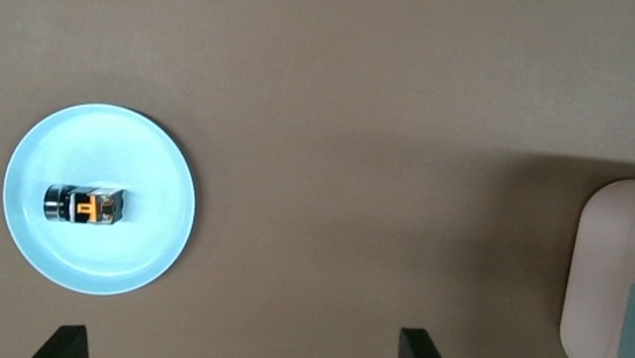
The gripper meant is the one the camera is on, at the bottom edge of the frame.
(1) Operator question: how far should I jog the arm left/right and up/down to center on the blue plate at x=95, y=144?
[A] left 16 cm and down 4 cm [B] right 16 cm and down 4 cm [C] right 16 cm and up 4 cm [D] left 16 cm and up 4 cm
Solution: D
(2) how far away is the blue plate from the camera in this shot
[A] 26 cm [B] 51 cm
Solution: B
